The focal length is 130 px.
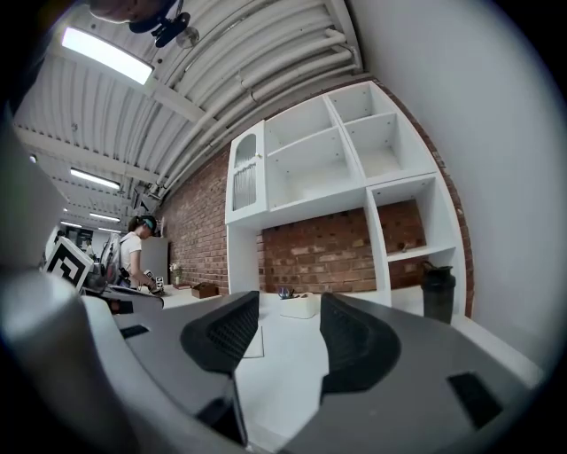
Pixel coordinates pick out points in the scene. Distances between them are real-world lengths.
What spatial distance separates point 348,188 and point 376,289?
477 millimetres

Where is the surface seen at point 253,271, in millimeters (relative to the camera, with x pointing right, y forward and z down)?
(-208, 808, 284)

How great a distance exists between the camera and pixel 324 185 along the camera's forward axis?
2.382 feet

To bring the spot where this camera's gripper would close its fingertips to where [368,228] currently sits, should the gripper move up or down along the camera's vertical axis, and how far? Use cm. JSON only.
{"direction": "up", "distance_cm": 4.7}

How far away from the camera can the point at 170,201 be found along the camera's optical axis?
2335mm

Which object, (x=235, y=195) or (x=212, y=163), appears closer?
(x=235, y=195)

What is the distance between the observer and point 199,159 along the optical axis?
1.669m

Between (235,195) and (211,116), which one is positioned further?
(211,116)

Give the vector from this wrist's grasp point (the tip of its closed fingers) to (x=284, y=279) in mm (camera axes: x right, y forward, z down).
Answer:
(-5, 715, 286)

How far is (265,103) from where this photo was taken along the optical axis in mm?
1048

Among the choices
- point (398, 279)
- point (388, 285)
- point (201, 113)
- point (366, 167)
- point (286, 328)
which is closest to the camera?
point (388, 285)

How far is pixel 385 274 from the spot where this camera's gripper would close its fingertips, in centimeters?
40.2

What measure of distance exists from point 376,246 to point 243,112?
179.4 cm

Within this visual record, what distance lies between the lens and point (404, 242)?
21.23 inches

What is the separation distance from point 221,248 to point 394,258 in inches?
49.97

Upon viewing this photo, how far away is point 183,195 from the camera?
1920 millimetres

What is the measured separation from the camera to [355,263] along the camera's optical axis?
2.110ft

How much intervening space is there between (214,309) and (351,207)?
66.4cm

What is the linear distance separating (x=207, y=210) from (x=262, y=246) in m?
0.930

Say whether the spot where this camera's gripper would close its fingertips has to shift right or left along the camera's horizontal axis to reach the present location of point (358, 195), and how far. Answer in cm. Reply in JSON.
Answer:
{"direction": "right", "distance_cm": 28.9}

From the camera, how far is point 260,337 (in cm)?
39.9

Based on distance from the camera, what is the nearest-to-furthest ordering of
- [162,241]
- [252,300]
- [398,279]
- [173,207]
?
[252,300], [398,279], [162,241], [173,207]

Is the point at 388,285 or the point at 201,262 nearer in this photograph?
the point at 388,285

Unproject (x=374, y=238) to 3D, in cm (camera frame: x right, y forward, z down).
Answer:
(33.8, 46.1, 4.7)

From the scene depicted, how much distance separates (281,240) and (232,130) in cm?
151.3

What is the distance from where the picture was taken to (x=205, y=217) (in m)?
1.405

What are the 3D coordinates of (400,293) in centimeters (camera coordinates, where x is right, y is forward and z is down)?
(52.3, 46.2, 30.7)
